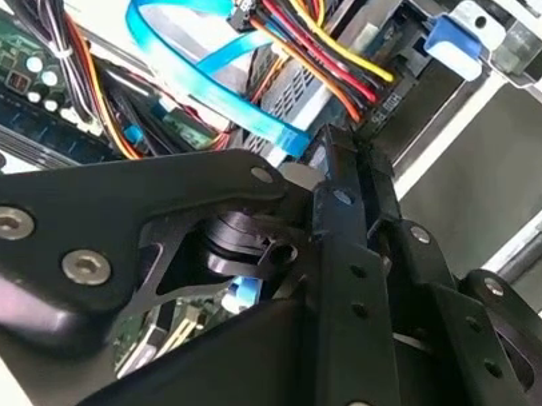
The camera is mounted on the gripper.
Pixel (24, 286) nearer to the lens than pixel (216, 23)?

Yes

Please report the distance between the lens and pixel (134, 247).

7.9 cm

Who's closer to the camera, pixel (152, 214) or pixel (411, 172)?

Pixel (152, 214)

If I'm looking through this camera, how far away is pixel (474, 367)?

8.0 cm

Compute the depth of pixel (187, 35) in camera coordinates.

29.7 cm

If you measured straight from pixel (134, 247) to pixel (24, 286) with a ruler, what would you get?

1.6 cm

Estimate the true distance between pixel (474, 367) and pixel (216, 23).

25.4 cm

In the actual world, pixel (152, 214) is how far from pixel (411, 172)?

10.6 cm

